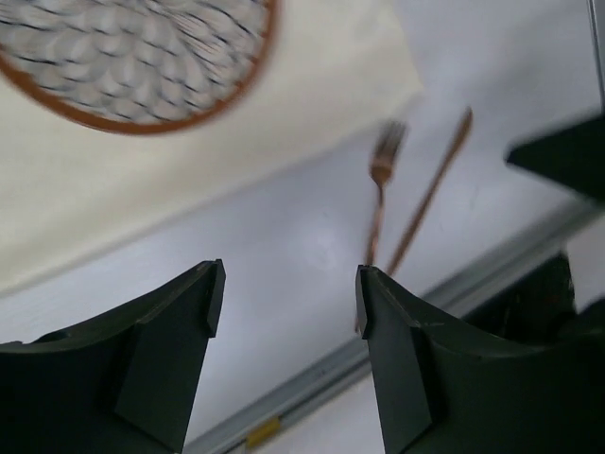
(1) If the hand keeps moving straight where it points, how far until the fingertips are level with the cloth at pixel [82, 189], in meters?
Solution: approx. 0.116 meters
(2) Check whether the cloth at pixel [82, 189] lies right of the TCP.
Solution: nope
